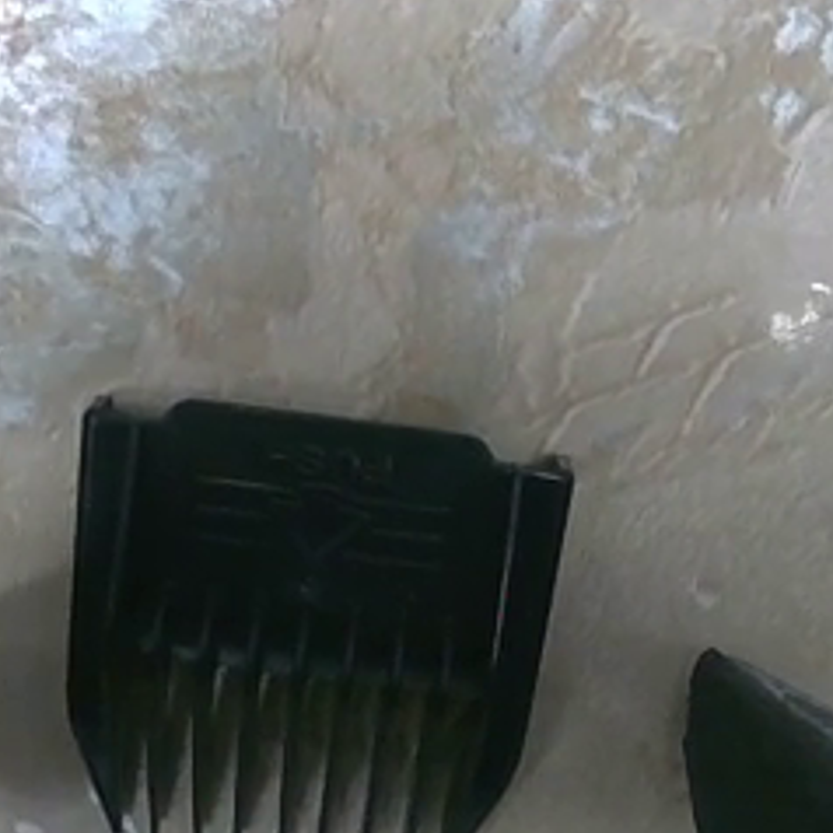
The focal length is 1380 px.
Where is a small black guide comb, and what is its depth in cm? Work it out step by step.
Pixel: (316, 631)
Endpoints: (70, 603), (538, 669)
Size in pixels = sqrt((538 - 70)**2 + (669 - 603)**2) = 473 px
Physical size ~ 5.0 cm
Distance from the camera = focal length * physical size / size in pixels = 1380 * 5.0 / 473 = 14.6 cm
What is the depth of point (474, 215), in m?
0.137
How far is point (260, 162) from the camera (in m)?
0.137
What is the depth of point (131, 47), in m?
0.134
